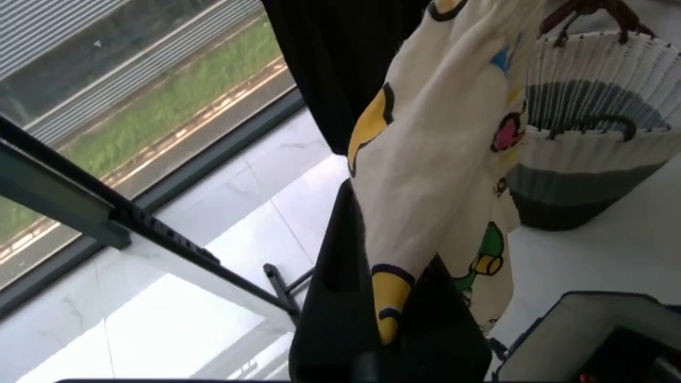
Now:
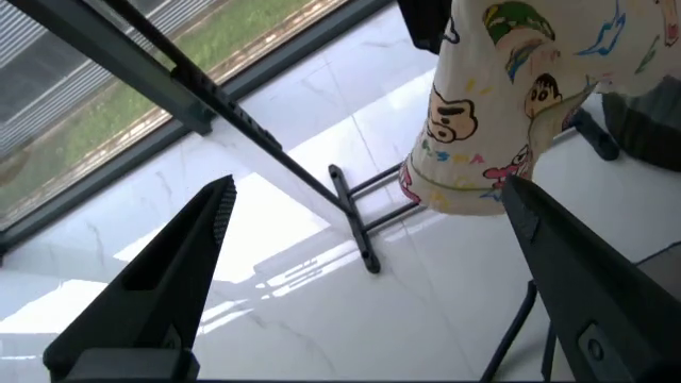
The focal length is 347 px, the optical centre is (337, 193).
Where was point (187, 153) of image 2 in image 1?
[103, 271]
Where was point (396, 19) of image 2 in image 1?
[309, 122]
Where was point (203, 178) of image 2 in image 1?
[122, 296]
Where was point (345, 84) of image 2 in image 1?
[269, 184]
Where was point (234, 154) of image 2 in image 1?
[158, 265]
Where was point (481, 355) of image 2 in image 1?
out of view
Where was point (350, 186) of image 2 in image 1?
[287, 283]
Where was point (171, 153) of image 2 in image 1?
[82, 273]
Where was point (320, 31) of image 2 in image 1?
[240, 137]
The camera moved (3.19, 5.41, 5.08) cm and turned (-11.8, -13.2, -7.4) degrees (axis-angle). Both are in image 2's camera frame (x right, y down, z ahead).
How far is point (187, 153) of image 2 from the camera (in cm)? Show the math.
Same point in image 1: (103, 271)
Lens distortion: small
Without the rotation = (103, 271) rotated by (11.8, 13.2, 7.4) degrees = (205, 172)
Shift in y = 172 − 153 = 19 px
Pixels from centre = 172 − 193 = -21 px
Depth = (focal length × move down − pixels from centre × move ahead) / shift = (347 × 5.41 − (-21) × 5.08) / 19 = (1877.27 − (-106.68)) / 19 = 1983.95 / 19 = 104.4 cm
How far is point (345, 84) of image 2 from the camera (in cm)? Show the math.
Same point in image 1: (269, 184)
Lens distortion: small
Without the rotation = (269, 184) rotated by (11.8, 13.2, 7.4) degrees = (356, 108)
Shift in y = 108 − 84 = 24 px
Pixels from centre = 108 − 193 = -85 px
Depth = (focal length × move down − pixels from centre × move ahead) / shift = (347 × 5.41 − (-85) × 5.08) / 24 = (1877.27 − (-431.8)) / 24 = 2309.07 / 24 = 96.2 cm
